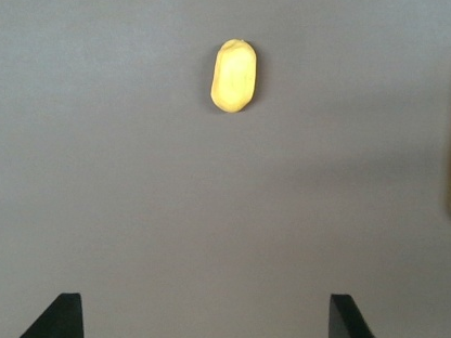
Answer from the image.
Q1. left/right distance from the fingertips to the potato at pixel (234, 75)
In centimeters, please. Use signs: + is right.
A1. 1.2

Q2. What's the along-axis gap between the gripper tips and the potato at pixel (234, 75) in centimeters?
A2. 37.5

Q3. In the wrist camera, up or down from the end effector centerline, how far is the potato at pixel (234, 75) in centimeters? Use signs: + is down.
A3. -13.9

